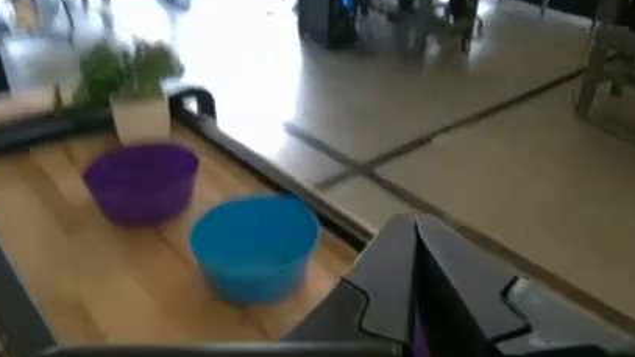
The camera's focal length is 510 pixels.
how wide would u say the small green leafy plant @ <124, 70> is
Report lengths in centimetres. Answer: around 6.0 cm
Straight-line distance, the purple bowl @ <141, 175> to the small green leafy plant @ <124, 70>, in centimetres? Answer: around 12.5 cm
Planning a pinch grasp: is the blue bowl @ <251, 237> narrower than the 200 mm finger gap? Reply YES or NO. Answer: YES
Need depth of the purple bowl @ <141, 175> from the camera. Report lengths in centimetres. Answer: around 58.8 cm
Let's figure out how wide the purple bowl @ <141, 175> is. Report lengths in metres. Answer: around 0.112 m
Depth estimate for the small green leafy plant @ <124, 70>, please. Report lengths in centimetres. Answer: around 59.4 cm
